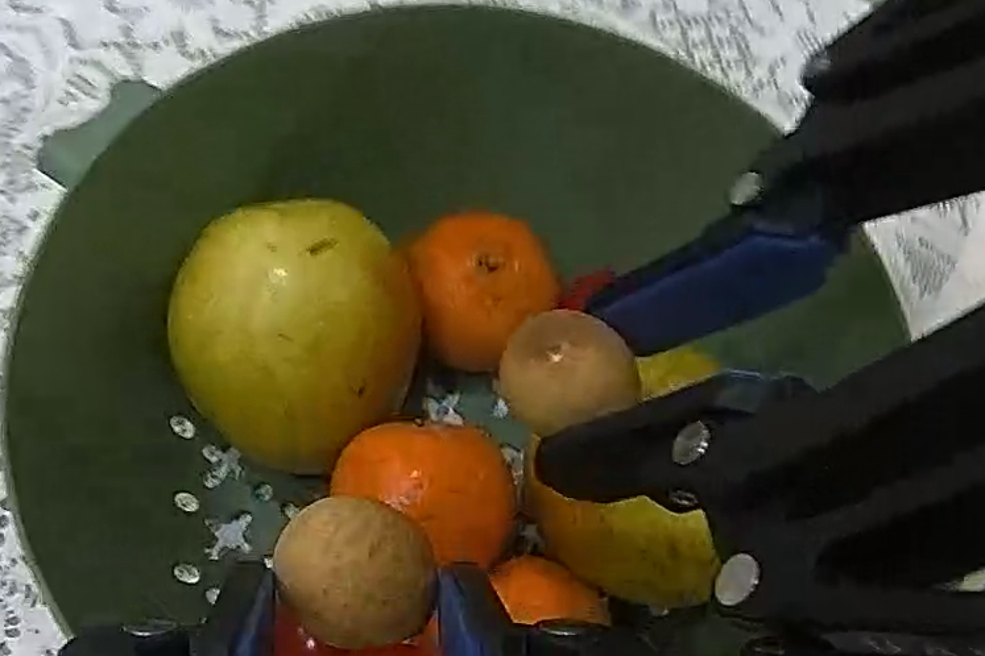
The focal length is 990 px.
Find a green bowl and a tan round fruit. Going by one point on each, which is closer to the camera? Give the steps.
Green bowl: pixel (430, 92), depth ≈ 25.6 cm
Tan round fruit: pixel (358, 569), depth ≈ 14.8 cm
Depths: 14.8 < 25.6
Closer: tan round fruit
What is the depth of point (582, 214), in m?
0.274
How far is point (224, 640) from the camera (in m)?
0.115
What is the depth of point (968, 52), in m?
0.128
